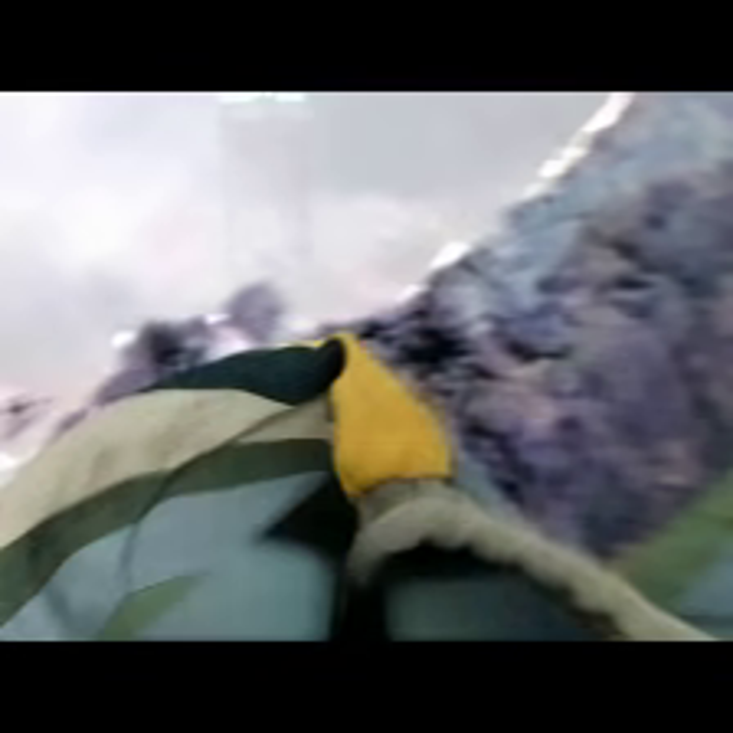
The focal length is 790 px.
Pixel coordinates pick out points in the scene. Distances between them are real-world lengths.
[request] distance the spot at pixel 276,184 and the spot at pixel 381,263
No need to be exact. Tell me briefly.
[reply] Roughly 3 cm in a straight line.
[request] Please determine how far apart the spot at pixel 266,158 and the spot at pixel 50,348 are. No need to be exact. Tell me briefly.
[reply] Approximately 7 cm.
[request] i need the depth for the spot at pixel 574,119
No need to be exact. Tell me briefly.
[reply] Its depth is about 18 cm.
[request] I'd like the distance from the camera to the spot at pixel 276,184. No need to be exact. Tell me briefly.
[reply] 18 cm.
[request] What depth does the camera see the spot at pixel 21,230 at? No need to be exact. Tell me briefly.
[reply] Roughly 18 cm from the viewpoint.
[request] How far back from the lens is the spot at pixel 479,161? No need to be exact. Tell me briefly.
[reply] Somewhere near 18 cm.
